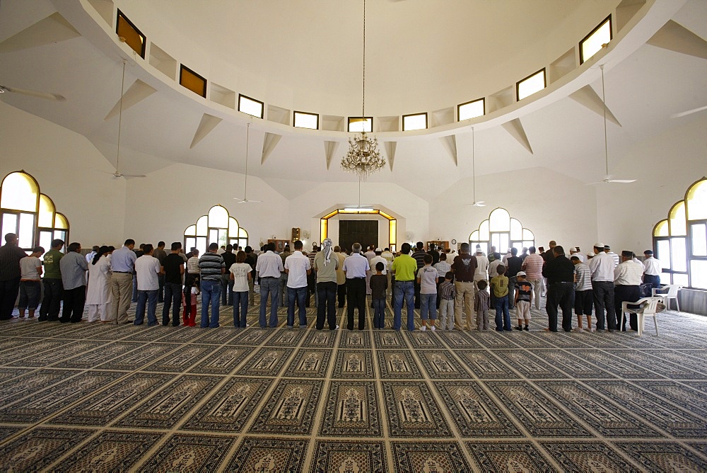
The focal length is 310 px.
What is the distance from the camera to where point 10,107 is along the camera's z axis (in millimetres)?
6828

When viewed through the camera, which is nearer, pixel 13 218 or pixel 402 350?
pixel 402 350

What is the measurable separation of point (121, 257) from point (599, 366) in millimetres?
7239

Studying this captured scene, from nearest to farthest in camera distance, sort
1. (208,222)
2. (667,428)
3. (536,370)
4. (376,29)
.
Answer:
(667,428), (536,370), (376,29), (208,222)

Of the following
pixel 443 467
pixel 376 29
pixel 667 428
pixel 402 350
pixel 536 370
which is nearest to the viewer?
pixel 443 467

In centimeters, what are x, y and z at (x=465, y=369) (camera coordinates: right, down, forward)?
(128, 151, 352)

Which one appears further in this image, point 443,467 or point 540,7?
point 540,7

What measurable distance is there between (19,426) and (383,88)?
39.6ft

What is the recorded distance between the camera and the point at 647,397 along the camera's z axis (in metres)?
2.89

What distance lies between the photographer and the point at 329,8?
327 inches

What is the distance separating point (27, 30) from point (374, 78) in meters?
8.81

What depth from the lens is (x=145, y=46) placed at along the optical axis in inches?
294

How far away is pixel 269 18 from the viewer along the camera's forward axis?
853 cm

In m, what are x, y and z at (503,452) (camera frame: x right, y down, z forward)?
(1.00, 1.45, 2.06)

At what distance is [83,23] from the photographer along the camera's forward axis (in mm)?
5801

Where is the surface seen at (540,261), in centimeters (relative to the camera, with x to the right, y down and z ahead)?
(392, 53, 646)

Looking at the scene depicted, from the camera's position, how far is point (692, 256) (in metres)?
7.52

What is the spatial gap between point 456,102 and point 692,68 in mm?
5863

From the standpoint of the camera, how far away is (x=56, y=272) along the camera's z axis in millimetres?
5516

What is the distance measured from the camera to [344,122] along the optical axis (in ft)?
39.3

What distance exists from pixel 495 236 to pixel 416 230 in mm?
3418

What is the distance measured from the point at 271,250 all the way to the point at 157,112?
715 centimetres

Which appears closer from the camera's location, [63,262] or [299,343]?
[299,343]
